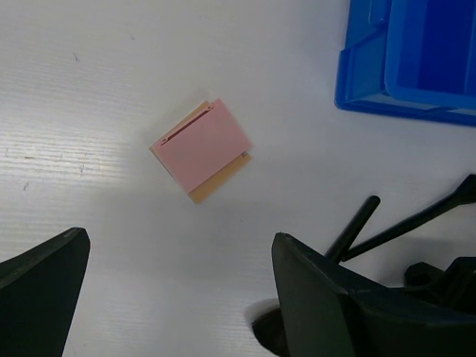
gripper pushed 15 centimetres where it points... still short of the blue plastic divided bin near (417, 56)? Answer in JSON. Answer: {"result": true}
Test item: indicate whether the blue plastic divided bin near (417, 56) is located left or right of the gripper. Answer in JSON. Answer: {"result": "right"}
